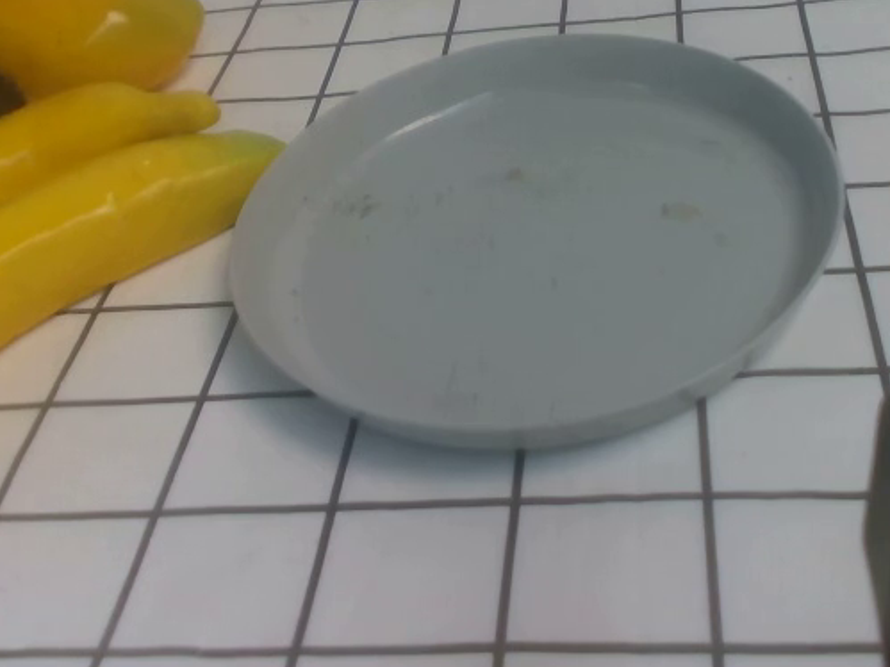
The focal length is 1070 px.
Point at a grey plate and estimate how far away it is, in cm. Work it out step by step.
Position in the image: (535, 243)
Opposite edges: (234, 241), (833, 241)
Size in the image = 833 - 234 = 599 px
Actual size ≈ 18.2 cm
Depth = focal length × actual size / size in the image = 1070 × 18.2 / 599 = 32.5 cm
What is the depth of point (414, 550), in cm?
26.4
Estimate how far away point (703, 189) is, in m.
0.346
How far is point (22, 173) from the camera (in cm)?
36.0
